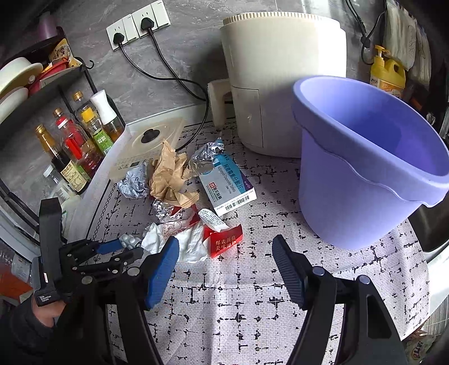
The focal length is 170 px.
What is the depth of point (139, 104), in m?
0.427
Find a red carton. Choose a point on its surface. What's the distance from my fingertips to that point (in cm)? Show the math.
Where the fingertips would meet: at (225, 240), depth: about 12.9 cm
Red carton: at (224, 243), depth: about 21.0 cm
Forward = object depth - fingertip depth = 21.0 - 12.9 = 8.1 cm
Right of the fingertips: about 0.0 cm
Down from the fingertips: about 2.7 cm
Total distance = sqrt(forward^2 + right^2 + down^2) = sqrt(8.1^2 + 0.0^2 + 2.7^2) = 8.5 cm
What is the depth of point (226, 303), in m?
0.176
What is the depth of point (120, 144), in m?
0.438
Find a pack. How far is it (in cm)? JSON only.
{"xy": [130, 241], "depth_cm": 22.8}
